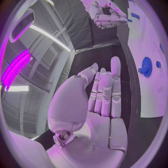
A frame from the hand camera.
For this image, determine the depth of the point at (108, 38). around 831 mm
In this picture, how far from the camera is the point at (92, 49)? around 1182 mm
Say the depth of the point at (77, 44). around 1099 mm
Quick one: depth of the point at (113, 44)? around 911 mm
Checking: how far is the point at (113, 44) from the point at (100, 39)? around 367 mm
Could you estimate how far the point at (96, 54) is from the camera? around 1059 mm
How far does the camera sit from the point at (78, 31)? around 805 mm
